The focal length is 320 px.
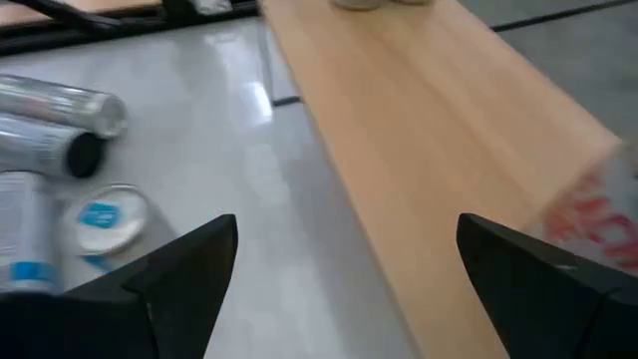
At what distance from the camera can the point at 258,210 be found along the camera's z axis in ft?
1.17

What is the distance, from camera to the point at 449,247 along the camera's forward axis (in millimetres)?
176

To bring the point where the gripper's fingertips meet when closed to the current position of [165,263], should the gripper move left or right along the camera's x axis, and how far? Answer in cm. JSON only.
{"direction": "left", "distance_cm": 4.3}

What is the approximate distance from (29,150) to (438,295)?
1.398 feet

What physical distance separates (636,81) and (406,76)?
88.84 inches

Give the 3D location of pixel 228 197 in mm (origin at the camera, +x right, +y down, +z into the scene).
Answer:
(-101, 23, 366)

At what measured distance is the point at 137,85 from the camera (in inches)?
18.90

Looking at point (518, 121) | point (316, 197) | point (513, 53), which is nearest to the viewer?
point (518, 121)

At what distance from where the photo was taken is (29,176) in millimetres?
320

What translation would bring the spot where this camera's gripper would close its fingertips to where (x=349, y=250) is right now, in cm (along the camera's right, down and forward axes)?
(2.2, 5.6, 22.2)

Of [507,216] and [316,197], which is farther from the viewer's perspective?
[316,197]

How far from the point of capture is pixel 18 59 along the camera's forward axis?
0.51 m

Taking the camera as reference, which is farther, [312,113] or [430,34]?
[430,34]

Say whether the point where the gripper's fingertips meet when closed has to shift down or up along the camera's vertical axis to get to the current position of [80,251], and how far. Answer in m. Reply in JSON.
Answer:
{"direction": "down", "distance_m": 0.025}

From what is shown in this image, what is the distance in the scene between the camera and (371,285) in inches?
12.24

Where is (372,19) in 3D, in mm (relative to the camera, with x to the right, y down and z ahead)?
(53, -154, 313)

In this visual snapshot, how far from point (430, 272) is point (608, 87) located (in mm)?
2211

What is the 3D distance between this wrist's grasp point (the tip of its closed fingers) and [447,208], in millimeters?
104

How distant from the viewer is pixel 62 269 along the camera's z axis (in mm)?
313

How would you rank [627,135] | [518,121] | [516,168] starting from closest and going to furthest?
[516,168] → [518,121] → [627,135]

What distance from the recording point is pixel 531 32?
203.6 centimetres

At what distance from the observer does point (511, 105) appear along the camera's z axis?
242 mm

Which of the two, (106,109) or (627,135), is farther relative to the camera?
(627,135)

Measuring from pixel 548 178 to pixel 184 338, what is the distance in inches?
8.73

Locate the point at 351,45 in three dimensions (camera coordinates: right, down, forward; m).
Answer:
(0.030, -0.118, 0.287)

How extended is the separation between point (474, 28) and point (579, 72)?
2027 millimetres

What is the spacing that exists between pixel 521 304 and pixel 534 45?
7.915 ft
